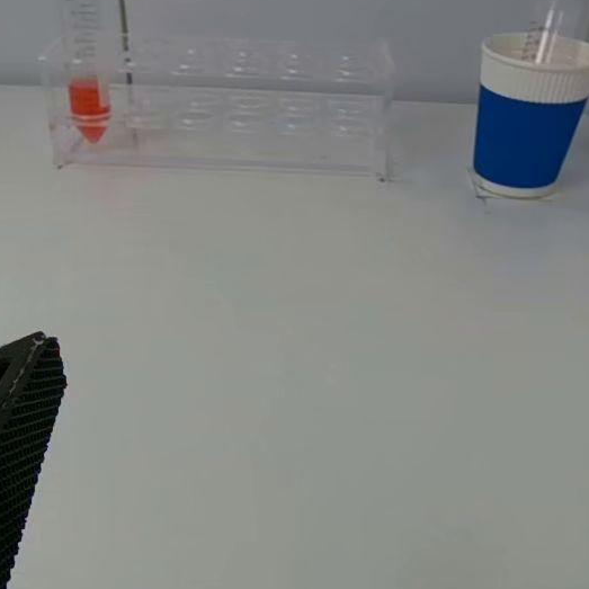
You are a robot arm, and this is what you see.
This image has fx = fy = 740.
### Find the true width of the blue-banded paper cup. Tell me briefly.
I'd estimate 6.3 centimetres.

### How long does the blue-banded paper cup measure from end to end? Tell me briefly.
Approximately 8.9 centimetres.

### Report the depth value at the blue-banded paper cup. Tell me briefly.
The blue-banded paper cup sits about 45.2 centimetres away.

